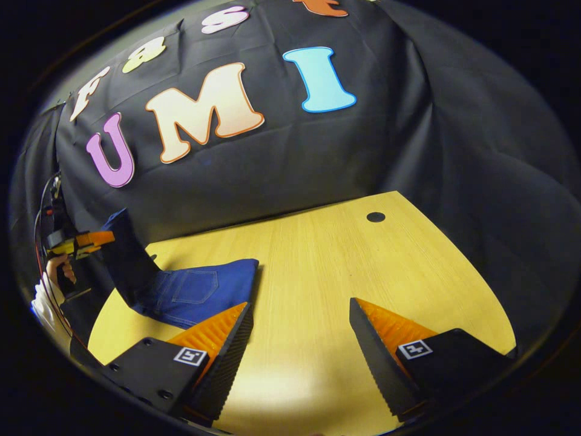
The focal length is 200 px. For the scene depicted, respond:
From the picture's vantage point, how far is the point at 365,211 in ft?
1.99

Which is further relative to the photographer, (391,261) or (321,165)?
(321,165)

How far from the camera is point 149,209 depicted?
2.105 feet

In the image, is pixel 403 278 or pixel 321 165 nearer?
pixel 403 278

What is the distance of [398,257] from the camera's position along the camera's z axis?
1.315ft

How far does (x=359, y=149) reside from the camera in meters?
0.60

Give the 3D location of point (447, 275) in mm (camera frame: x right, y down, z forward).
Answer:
(340, 141, 303)

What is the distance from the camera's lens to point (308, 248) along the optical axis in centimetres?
51.9

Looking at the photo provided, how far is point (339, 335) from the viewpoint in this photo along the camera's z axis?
0.28 m

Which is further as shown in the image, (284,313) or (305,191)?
(305,191)

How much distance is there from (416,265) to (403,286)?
0.245ft

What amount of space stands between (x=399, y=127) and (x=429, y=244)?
494 millimetres

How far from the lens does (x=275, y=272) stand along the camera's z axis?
46.4 centimetres

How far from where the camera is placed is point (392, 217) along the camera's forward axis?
542 mm

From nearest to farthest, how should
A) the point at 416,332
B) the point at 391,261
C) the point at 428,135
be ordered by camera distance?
the point at 416,332 < the point at 391,261 < the point at 428,135

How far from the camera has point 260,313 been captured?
1.195ft

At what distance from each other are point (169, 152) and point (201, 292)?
518 millimetres

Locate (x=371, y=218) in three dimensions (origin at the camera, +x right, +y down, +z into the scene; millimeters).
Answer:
(250, 2, 565)

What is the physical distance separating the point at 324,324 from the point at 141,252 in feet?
1.94

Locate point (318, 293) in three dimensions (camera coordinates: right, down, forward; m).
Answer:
(0.057, 0.180, 0.379)

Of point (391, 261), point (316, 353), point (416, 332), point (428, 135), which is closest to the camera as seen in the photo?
point (416, 332)

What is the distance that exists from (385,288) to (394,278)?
0.04m

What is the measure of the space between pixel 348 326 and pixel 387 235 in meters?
0.30
